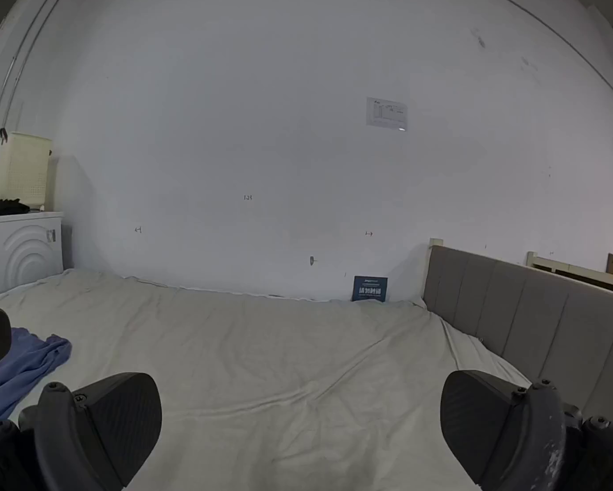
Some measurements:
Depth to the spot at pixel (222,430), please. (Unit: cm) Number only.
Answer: 34.9
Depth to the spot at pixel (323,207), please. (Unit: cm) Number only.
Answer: 120.1
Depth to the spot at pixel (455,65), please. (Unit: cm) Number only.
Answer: 111.5
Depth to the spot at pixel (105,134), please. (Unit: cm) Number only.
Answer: 113.4
